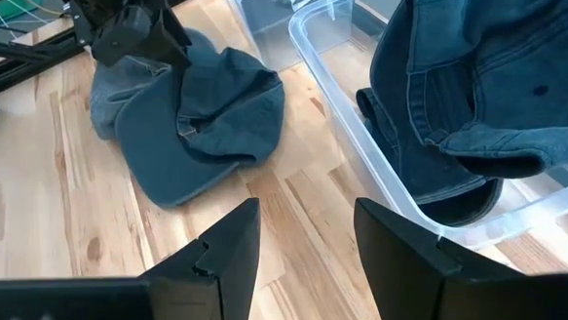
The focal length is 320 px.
the point at [539, 264] depth (from camera): 283 millimetres
depth of the point at [5, 54]: 576 millimetres
deeper object, the point at [374, 225] vs the point at [5, 106]: the point at [5, 106]
the point at [73, 285] depth: 34 millimetres
